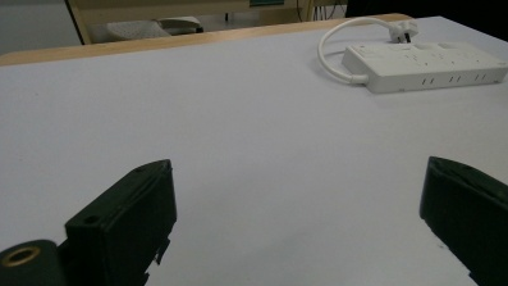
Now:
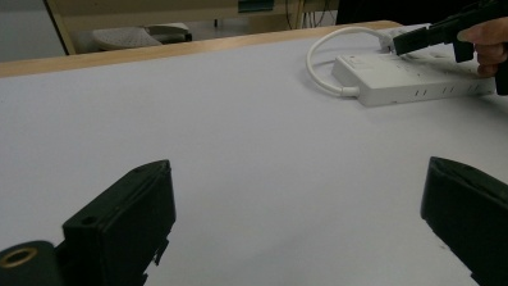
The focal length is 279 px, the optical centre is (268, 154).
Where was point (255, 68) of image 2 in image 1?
[268, 57]
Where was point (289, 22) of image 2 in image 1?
[300, 15]
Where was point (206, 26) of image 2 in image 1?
[217, 20]
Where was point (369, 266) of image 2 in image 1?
[373, 231]
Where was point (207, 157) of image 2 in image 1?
[225, 135]
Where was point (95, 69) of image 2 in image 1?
[119, 56]
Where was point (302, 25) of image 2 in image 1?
[313, 17]
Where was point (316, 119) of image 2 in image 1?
[327, 104]
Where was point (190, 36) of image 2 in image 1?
[201, 29]
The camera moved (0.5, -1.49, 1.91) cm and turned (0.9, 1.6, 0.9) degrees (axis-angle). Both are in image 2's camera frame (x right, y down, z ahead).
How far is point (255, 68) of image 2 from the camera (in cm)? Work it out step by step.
Match in image 1: (268, 57)
Lens distortion: small
With the camera's turn undone = (268, 57) rotated by (-0.9, -1.6, -0.9) degrees = (259, 62)
Shift in y = 62 - 68 = -6 px, too small to triangulate
Depth ≈ 37.2 cm
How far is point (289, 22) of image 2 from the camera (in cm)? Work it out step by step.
Match in image 1: (300, 15)
Lens distortion: small
With the camera's turn undone = (300, 15) rotated by (-0.9, -1.6, -0.9) degrees = (290, 20)
Shift in y = 20 - 22 = -2 px, too small to triangulate
Depth ≈ 158.3 cm
